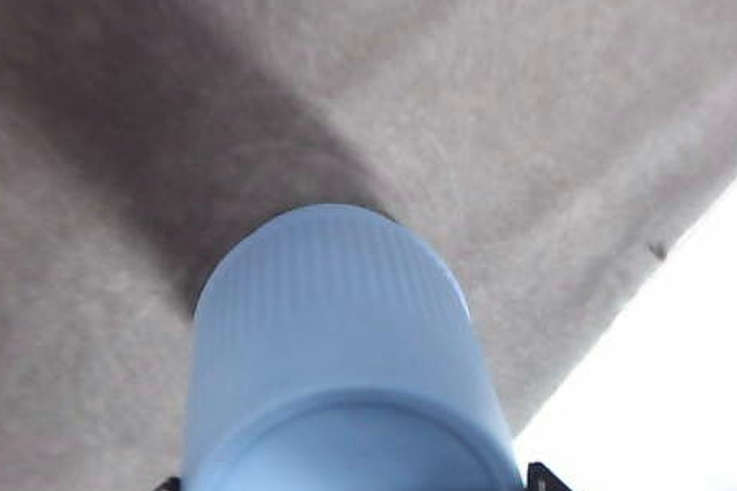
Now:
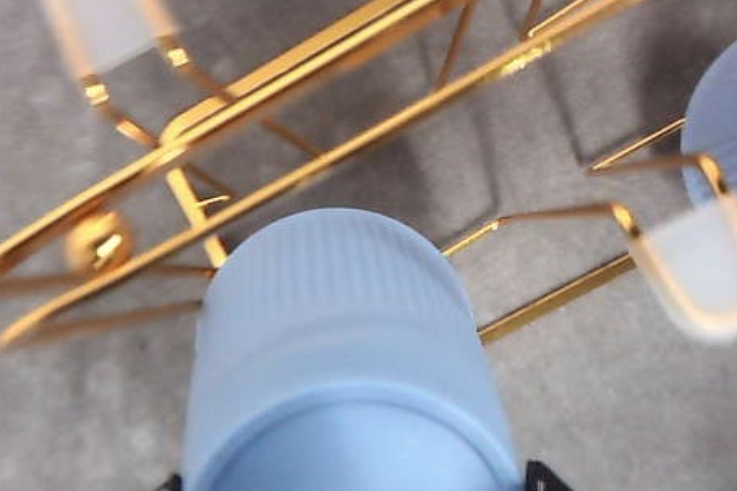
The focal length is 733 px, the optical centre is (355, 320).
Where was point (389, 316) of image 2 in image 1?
moved
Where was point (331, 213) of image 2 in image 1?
moved
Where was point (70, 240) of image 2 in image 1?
moved
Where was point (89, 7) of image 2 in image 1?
out of view
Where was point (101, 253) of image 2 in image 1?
moved
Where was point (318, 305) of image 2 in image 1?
moved
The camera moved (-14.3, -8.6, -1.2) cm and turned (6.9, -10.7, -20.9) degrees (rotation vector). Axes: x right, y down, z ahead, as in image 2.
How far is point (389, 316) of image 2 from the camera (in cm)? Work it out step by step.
In image 1: it moved, so can't triangulate
Depth by eye: about 13.2 cm
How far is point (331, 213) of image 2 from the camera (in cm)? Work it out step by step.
In image 1: it moved, so can't triangulate
Depth by eye: about 16.5 cm
